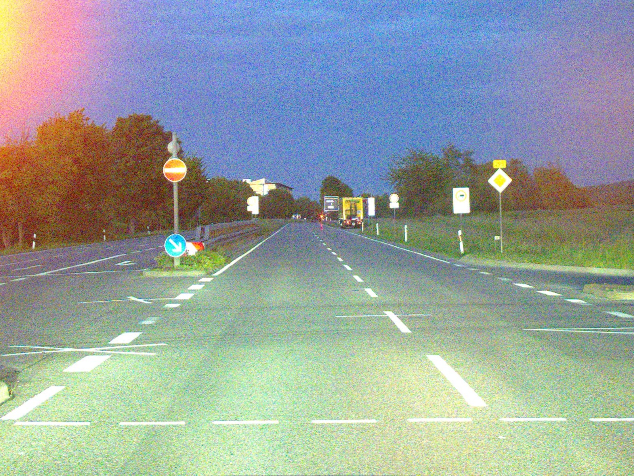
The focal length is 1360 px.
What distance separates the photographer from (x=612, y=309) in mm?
22629

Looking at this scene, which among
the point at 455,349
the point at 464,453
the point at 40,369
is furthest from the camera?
the point at 455,349

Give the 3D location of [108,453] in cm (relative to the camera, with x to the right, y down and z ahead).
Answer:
(-134, 137, 870)

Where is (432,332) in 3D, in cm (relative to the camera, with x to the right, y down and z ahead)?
(154, 124, 1799)

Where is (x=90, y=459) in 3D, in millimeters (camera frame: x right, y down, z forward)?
(-1426, 1386, 8556)

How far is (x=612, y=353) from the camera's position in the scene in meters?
15.4

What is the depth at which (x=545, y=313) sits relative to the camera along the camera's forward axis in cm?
2180

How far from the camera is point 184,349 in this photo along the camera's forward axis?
1556 centimetres

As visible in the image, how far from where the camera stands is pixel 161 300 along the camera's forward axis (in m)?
24.6

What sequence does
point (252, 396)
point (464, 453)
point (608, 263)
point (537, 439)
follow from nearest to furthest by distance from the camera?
1. point (464, 453)
2. point (537, 439)
3. point (252, 396)
4. point (608, 263)

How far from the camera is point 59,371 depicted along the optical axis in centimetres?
1334

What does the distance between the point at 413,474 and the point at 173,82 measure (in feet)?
90.7

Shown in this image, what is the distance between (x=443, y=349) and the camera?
15600 millimetres

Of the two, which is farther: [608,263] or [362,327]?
[608,263]

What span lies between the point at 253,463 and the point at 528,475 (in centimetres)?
168

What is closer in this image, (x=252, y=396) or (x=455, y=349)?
(x=252, y=396)

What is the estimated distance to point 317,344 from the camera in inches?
638

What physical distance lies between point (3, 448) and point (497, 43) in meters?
38.3

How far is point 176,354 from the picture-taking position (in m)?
15.0

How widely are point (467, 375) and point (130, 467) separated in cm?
538

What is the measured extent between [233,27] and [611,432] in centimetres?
2651

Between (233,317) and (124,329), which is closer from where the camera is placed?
(124,329)

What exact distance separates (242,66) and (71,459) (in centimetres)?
2702
